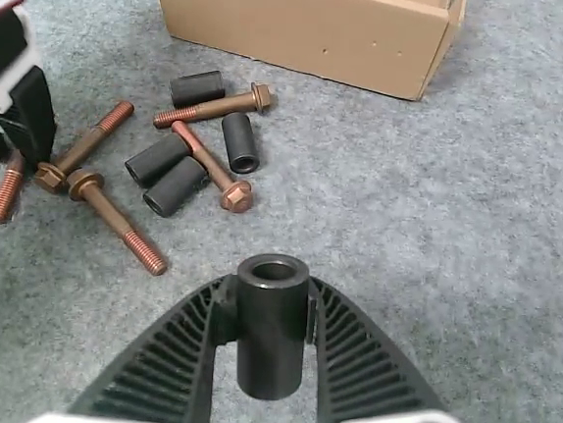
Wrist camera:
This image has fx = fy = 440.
> Which of these two is further from the camera: the black sleeve near (272, 343), the loose bolt near (121, 221)?
[1] the black sleeve
[2] the loose bolt
2
> Estimate the true distance between the spot at pixel (213, 15) and the box near (306, 21).
[1] 6.3 cm
[2] 1.9 cm
[3] 3.4 cm
[4] 11.4 cm
1
> What is the distance between the camera and the spot at pixel (558, 26)?
[1] 35.0 cm
[2] 20.8 cm
[3] 58.8 cm
1
> Checking: how far is the black sleeve near (272, 343) from the loose bolt near (121, 221)?
[1] 6.8 cm
[2] 32.8 cm
[3] 71.8 cm
[4] 15.0 cm
4
> What's the as-the-crow-flies distance from the spot at pixel (533, 346) to the spot at pixel (458, 129)?
[1] 7.0 cm
[2] 14.3 cm
2
> The spot at pixel (449, 316) and the spot at pixel (172, 151): distance?
[1] 37.0 cm
[2] 17.9 cm
[3] 76.5 cm
2
> Could you estimate how far the box near (306, 21) is from the camera?
[1] 17.0 cm
[2] 26.4 cm
2
